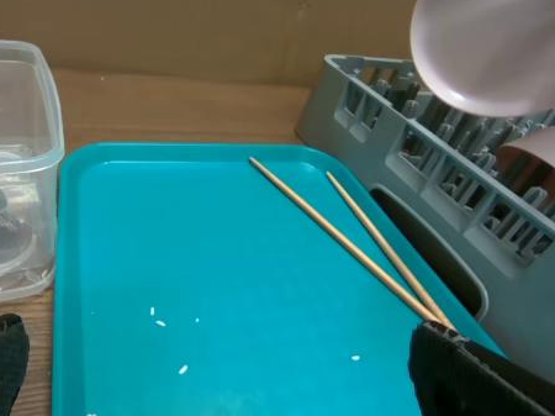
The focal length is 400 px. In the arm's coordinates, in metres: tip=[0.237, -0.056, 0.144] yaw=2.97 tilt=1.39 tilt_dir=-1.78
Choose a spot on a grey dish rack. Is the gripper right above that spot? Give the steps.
Grey dish rack: at (415, 146)
Where the gripper would land: below the image
Offset right in the image ~ 0.204 m
Offset up in the image ~ 0.275 m
Image right, in the arm's axes = (cos(yaw), sin(yaw)) = (cos(2.97), sin(2.97)) = (-0.985, 0.171)
Image up, in the arm's axes = (-sin(yaw), cos(yaw)) = (-0.171, -0.985)
Move = offset right * image right + offset up * image up = 0.204 * (-0.985, 0.171) + 0.275 * (-0.171, -0.985) = (-0.248, -0.236) m
Goal = tip + move = (0.237, -0.056) + (-0.248, -0.236) = (-0.011, -0.292) m
Length of the move = sqrt((-0.248)**2 + (-0.236)**2) = 0.342 m
Lined up (within 0.02 m)? 0.342 >= 0.02, so no
